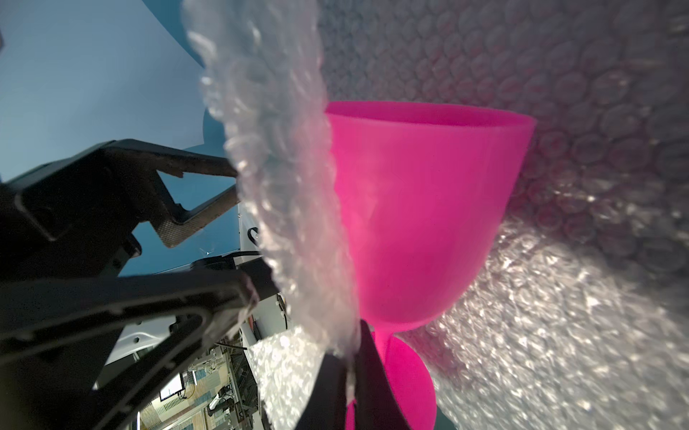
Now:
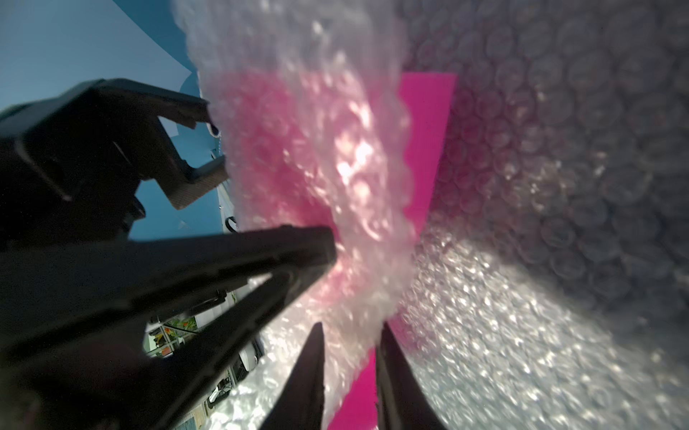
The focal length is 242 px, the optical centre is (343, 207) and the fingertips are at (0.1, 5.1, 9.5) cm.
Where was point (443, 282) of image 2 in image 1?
[506, 300]
